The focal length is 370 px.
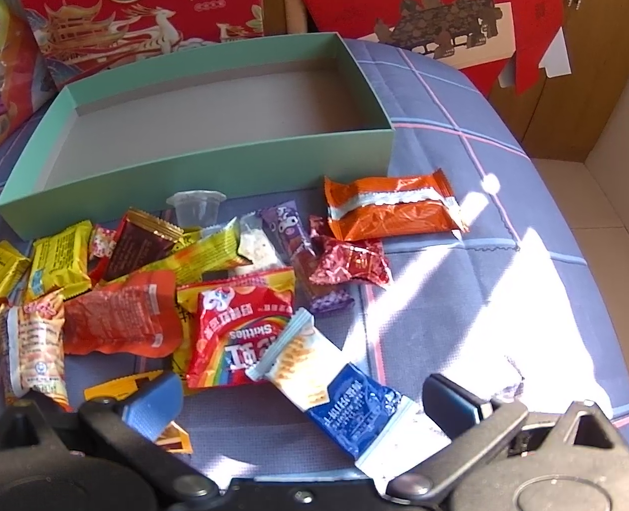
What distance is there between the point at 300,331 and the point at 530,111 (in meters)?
1.097

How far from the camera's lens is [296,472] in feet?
0.634

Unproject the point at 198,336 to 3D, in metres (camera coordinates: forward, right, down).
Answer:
(0.215, -0.070, 0.048)

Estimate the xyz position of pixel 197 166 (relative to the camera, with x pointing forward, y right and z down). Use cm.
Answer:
(28.5, -9.4, -7.3)

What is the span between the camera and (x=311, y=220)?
0.296 meters

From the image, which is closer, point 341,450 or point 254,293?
point 341,450

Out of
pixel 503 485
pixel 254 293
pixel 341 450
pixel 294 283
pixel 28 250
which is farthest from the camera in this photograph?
pixel 28 250

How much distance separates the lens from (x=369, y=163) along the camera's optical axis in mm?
313

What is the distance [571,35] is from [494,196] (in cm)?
83.5

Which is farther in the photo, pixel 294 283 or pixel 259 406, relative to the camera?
pixel 294 283

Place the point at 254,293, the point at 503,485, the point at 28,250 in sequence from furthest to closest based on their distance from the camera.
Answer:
1. the point at 28,250
2. the point at 254,293
3. the point at 503,485

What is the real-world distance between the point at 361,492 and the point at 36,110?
689 millimetres

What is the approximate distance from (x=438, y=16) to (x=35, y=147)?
62.7 centimetres

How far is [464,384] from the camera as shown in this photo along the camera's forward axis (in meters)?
0.224

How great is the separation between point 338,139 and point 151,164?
150 millimetres

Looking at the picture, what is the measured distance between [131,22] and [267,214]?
0.344 m

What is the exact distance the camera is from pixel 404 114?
40.1 cm

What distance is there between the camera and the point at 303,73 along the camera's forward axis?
0.450 m

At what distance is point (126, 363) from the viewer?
0.236 meters

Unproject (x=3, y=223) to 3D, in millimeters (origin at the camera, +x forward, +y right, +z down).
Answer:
(323, -362, -47)

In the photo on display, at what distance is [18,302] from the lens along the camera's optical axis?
264mm

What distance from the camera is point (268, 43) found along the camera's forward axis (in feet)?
1.380

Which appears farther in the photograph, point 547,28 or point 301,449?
point 547,28
